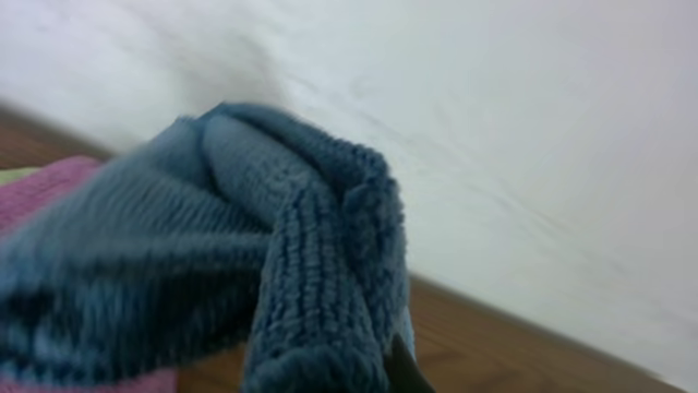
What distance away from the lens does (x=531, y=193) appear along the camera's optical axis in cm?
33.8

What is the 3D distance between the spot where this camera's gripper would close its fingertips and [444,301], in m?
0.39

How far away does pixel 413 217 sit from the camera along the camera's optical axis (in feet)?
1.27

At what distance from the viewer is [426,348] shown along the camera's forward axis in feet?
1.32

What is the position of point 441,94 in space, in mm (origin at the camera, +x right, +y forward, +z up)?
(66, 262, 76)

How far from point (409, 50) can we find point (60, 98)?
285 mm

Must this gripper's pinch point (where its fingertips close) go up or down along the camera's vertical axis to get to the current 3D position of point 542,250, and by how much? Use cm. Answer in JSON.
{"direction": "down", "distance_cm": 2.8}

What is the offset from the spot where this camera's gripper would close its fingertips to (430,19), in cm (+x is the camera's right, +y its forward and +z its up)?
(5.0, 12.5, 14.5)

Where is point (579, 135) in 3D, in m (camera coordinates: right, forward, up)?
(0.182, 0.280, 0.049)

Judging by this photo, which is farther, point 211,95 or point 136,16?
point 211,95

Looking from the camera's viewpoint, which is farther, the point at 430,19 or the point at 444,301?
the point at 444,301

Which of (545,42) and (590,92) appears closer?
(545,42)

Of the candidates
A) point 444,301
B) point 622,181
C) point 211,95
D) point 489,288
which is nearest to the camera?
point 211,95

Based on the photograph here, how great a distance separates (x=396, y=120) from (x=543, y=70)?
10.8 cm

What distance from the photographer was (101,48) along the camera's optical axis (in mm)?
255

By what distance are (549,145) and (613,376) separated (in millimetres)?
565

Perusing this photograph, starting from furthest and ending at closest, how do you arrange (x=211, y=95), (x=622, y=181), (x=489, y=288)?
(x=489, y=288), (x=622, y=181), (x=211, y=95)

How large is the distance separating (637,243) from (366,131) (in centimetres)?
33.4

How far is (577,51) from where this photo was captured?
0.23 meters

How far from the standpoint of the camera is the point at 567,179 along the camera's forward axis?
1.045 ft

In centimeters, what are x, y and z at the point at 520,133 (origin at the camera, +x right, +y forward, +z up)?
(13.6, 28.3, 5.1)

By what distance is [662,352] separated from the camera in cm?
63.8

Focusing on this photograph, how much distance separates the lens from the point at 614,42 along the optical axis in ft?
0.73

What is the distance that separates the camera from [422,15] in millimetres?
219

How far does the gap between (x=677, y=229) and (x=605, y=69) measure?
24.1cm

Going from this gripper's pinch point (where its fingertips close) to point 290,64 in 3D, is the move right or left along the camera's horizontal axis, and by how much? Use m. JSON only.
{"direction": "left", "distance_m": 0.043}

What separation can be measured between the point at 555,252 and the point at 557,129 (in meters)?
0.20
